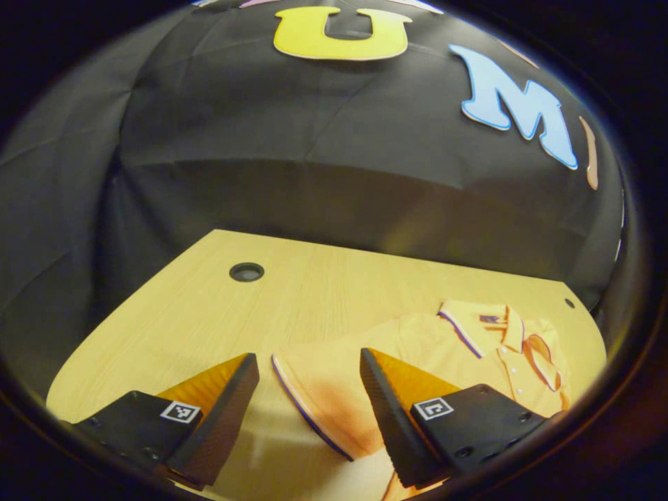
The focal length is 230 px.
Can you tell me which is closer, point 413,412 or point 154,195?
point 413,412

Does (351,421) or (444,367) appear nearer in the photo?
(351,421)

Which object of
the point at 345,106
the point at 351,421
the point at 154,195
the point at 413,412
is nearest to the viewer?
the point at 413,412

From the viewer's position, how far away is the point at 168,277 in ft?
0.839

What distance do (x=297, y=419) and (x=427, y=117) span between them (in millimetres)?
522

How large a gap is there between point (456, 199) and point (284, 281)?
0.364m

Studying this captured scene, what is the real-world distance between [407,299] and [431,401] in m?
0.256

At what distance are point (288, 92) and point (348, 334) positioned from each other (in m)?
0.469

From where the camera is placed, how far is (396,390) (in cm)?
8.7

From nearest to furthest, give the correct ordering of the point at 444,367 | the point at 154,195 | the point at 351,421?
the point at 351,421 → the point at 444,367 → the point at 154,195

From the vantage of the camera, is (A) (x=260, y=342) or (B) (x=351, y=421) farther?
(A) (x=260, y=342)

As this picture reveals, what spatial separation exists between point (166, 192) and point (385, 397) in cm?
59.1

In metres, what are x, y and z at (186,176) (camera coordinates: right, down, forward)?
(-0.322, -0.194, 0.393)

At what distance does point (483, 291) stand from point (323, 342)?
336 millimetres

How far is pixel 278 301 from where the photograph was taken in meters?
0.270

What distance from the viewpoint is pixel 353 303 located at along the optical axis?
291 millimetres

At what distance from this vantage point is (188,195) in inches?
16.31

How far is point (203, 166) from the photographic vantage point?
0.383m

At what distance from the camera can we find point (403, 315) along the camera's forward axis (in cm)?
27.9

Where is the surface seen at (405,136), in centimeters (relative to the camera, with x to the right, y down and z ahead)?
(13.6, -23.4, 34.4)

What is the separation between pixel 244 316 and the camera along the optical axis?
0.756ft

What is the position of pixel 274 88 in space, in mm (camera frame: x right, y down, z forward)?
(-102, -361, 312)

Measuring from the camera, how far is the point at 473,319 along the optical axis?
26.1 cm
